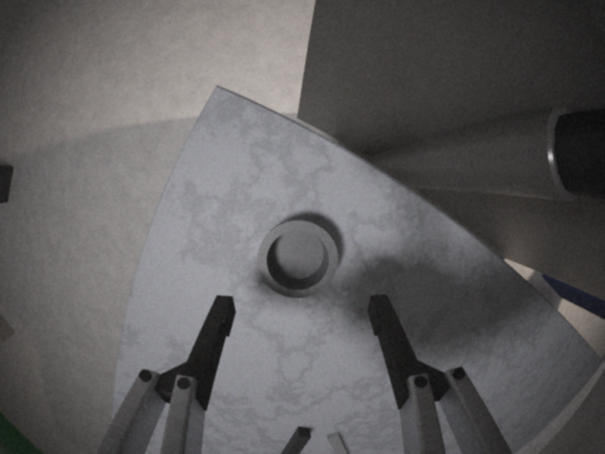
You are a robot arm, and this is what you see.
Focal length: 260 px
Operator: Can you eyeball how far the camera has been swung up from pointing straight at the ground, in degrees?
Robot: approximately 10 deg
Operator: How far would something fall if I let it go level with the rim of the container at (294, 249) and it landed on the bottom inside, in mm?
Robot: approximately 14 mm
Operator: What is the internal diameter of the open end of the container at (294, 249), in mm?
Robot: approximately 33 mm
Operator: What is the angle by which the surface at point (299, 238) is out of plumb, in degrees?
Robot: approximately 90 deg
